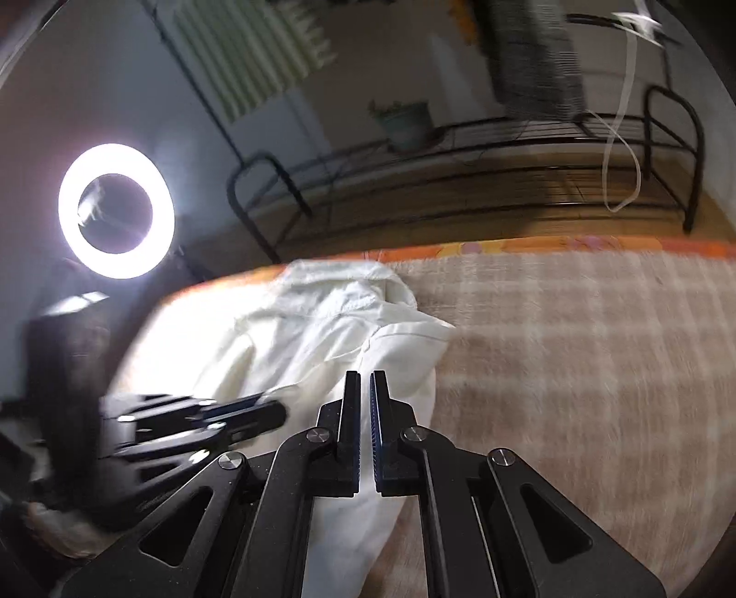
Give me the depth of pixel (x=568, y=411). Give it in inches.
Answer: Approximately 5 inches
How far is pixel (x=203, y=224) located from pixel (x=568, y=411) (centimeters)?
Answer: Approximately 204 centimeters
